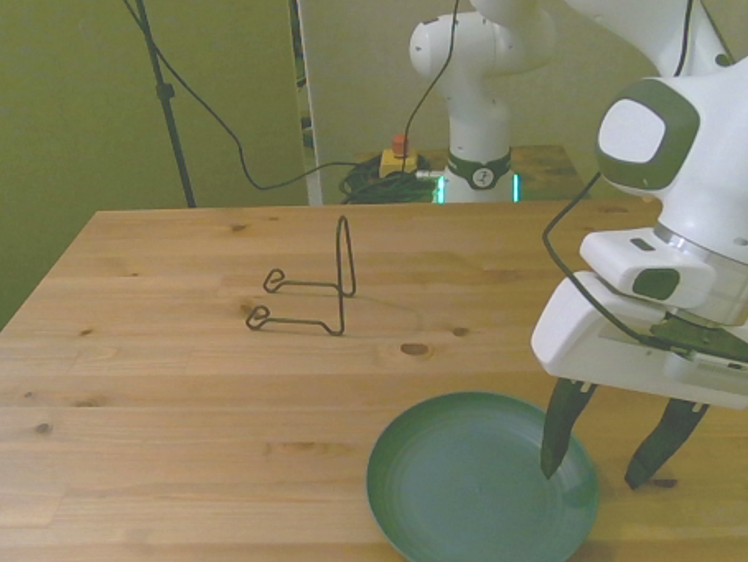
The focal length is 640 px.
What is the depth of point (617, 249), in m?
0.455
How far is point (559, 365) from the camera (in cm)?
47.1
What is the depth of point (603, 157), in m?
0.509
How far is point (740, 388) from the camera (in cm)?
50.7
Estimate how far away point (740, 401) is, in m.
0.512
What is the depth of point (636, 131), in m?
0.483
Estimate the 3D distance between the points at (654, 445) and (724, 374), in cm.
8.4
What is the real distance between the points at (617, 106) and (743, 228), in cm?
14.1
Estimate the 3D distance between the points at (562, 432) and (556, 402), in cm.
2.3
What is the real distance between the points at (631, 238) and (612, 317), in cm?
6.2
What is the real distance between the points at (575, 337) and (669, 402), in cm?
13.6
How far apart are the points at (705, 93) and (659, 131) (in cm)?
4.0
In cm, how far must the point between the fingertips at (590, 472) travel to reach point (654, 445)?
5.7
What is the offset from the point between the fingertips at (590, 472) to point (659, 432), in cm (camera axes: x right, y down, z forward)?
5.4, -3.6, -0.9
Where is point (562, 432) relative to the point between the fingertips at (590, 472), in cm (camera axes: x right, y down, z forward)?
-3.4, -4.4, -3.7
